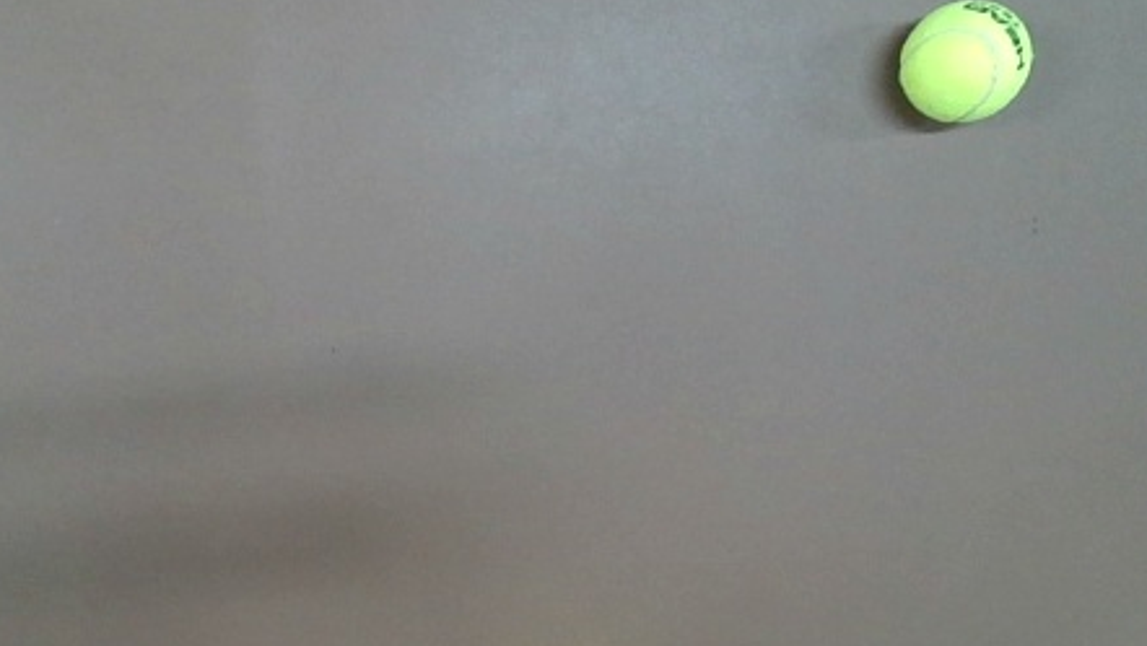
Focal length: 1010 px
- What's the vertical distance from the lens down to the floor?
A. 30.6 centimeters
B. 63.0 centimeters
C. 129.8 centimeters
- B
